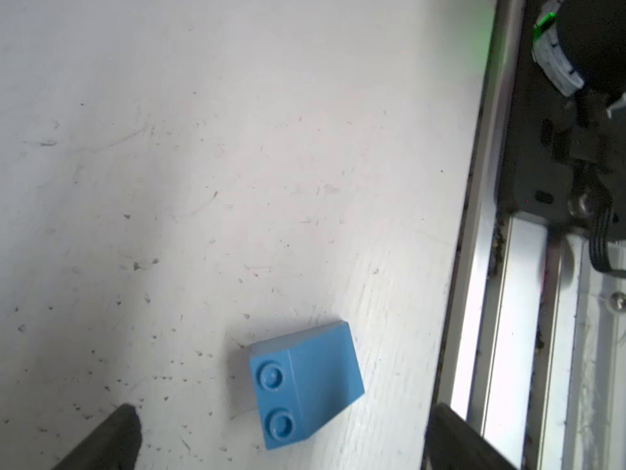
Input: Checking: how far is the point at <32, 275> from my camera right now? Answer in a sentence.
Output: In this image, the depth of the point at <32, 275> is roughly 0.146m.
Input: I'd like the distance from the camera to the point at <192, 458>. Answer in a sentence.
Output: Measured from the camera, the point at <192, 458> is 0.144m away.
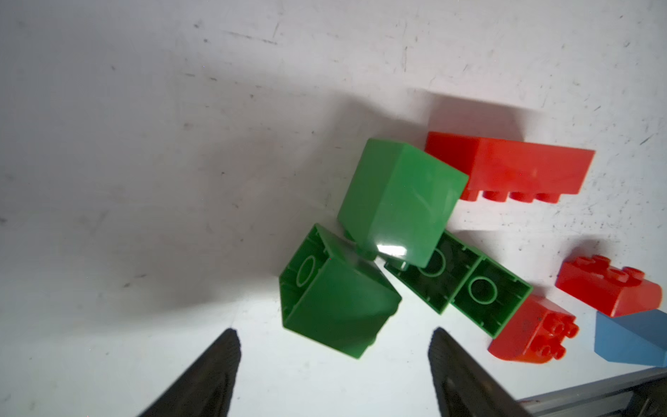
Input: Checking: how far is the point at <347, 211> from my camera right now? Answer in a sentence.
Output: In this image, the depth of the point at <347, 211> is roughly 0.108m.
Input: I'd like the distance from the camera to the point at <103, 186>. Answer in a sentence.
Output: Measured from the camera, the point at <103, 186> is 0.089m away.
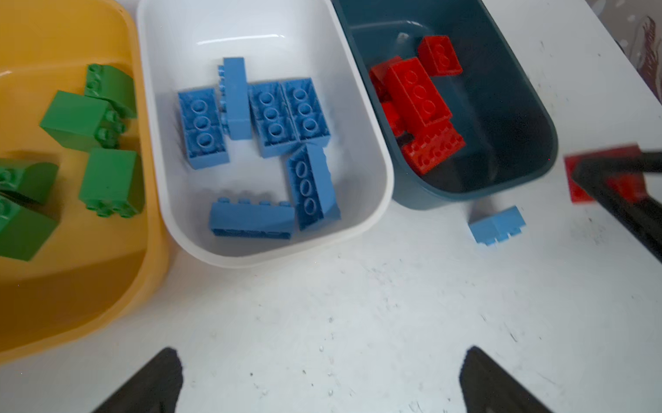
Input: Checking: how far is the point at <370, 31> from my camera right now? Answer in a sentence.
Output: In this image, the depth of the point at <370, 31> is roughly 0.344m.
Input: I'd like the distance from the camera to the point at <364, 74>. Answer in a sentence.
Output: Measured from the camera, the point at <364, 74> is 0.244m away.
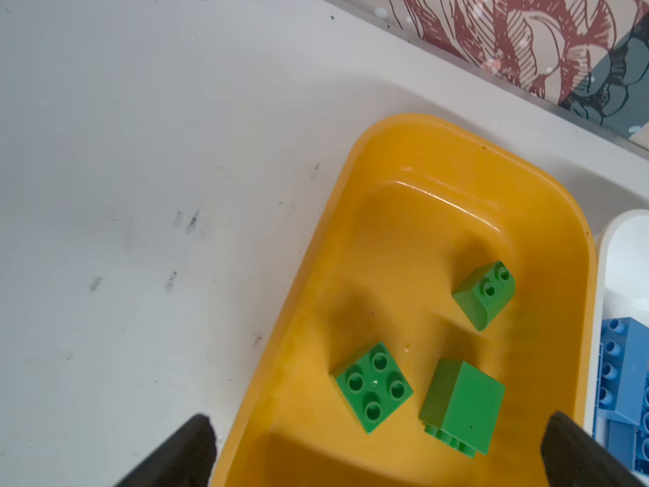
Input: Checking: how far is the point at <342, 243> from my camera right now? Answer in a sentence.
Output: In this image, the depth of the point at <342, 243> is roughly 0.239m.
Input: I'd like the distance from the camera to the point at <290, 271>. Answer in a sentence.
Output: Measured from the camera, the point at <290, 271> is 0.236m away.
